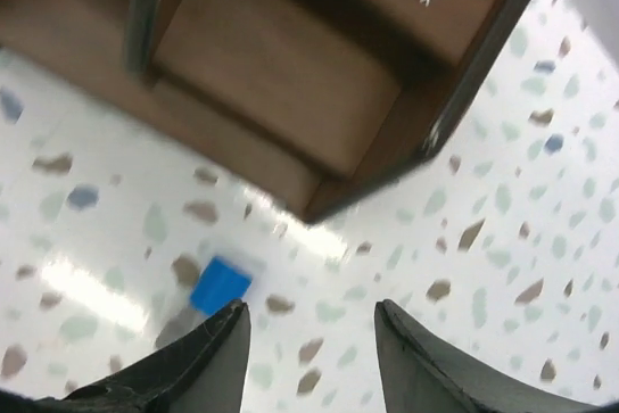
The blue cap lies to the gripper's left.
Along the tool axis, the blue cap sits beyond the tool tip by 7.4 centimeters.
